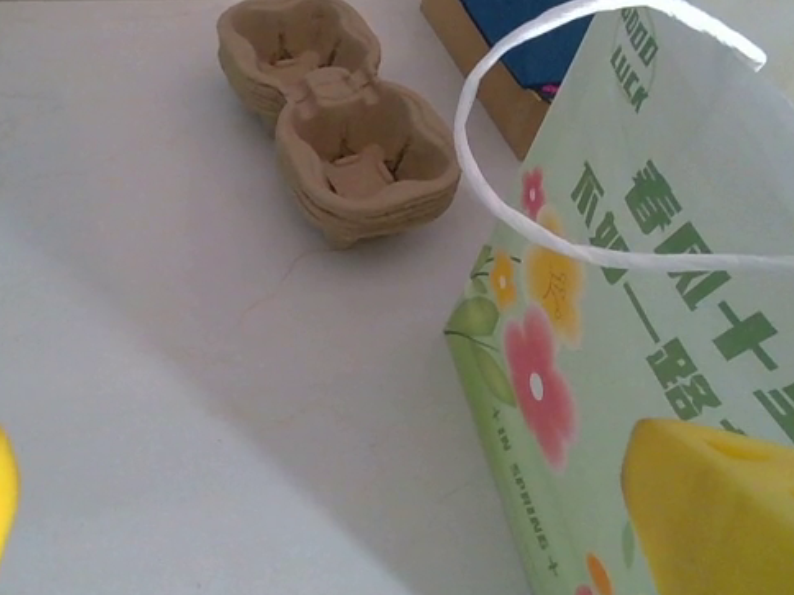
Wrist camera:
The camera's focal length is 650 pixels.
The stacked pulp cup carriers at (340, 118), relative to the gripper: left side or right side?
Right

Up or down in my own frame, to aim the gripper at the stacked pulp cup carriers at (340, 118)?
Down

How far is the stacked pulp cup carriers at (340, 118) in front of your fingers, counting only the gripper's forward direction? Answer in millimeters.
343 mm

